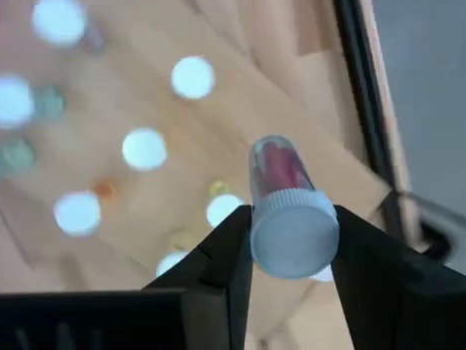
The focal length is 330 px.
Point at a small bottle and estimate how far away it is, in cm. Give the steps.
Pixel: (296, 228)
Edge pixels: (255, 207), (332, 206)
Span in pixels = √((332 − 255)² + (207 − 206)²) = 77 px
True span ≈ 2.2 cm
Depth = focal length × true span ÷ span in pixels = 330 × 2.2 ÷ 77 = 9.4 cm
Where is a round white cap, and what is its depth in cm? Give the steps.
Pixel: (193, 74)
Edge pixels: (171, 77), (214, 77)
Span in pixels = 214 − 171 = 43 px
True span ≈ 2.7 cm
Depth = focal length × true span ÷ span in pixels = 330 × 2.7 ÷ 43 = 20.7 cm
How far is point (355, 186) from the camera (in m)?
0.312
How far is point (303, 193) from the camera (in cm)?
9.2
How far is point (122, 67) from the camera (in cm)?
25.4
